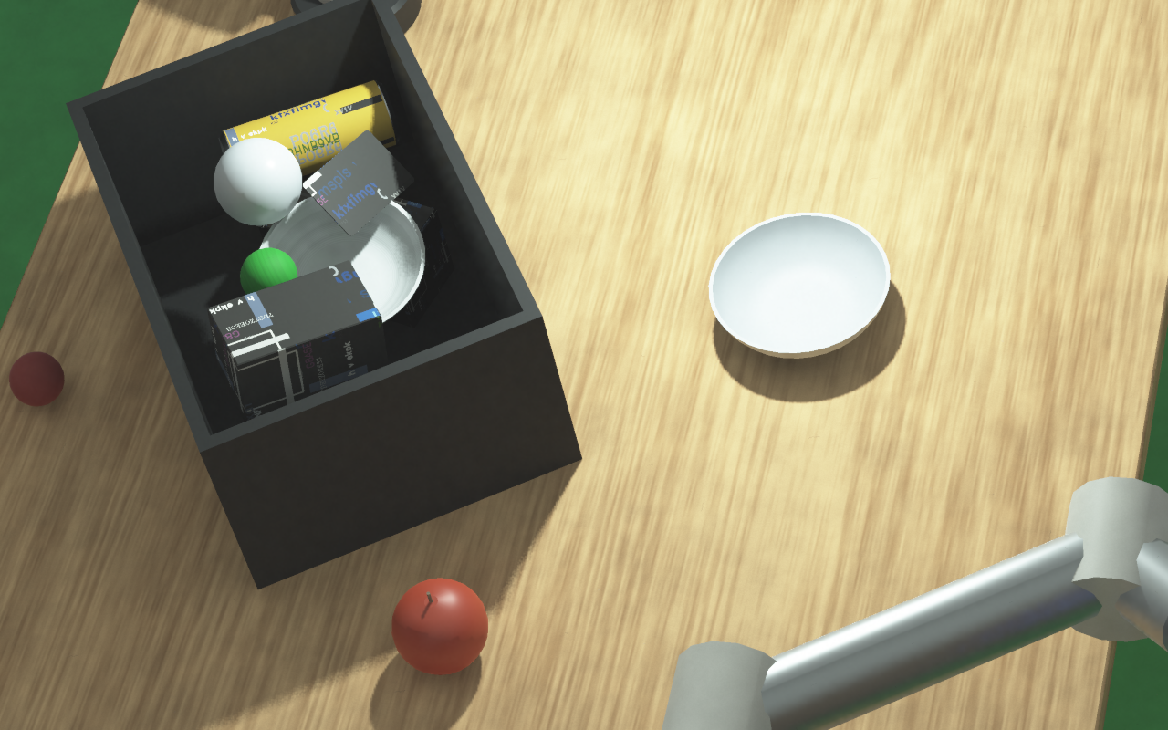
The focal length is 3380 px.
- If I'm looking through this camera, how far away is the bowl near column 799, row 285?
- 2.59 m.
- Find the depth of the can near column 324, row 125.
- 2.62 m.
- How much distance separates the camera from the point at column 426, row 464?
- 2.47 m.
